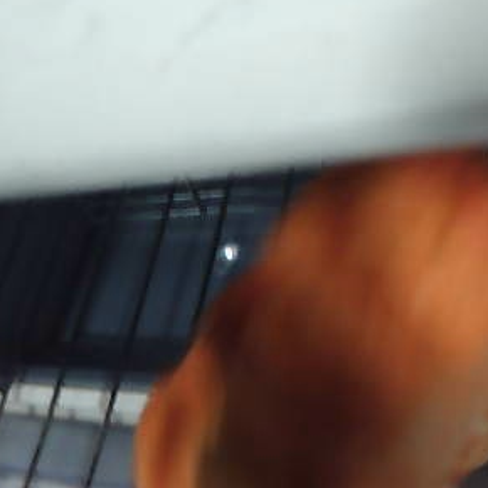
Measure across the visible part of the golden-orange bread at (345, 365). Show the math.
Physical size: about 4.9 cm
Edges: (238, 279), (473, 467)
Apparent size = sqrt((473 - 238)^2 + (467 - 279)^2) = 301 px
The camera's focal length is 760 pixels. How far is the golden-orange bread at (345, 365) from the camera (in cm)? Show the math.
Distance from the camera = focal length * physical size / apparent size = 760 * 4.9 / 301 = 12.4 cm
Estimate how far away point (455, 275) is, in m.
0.118
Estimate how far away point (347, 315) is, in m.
0.119
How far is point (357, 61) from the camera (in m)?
0.070
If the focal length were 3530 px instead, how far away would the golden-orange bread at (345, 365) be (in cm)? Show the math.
Distance from the camera = focal length * physical size / apparent size = 3530 * 4.9 / 301 = 57.5 cm
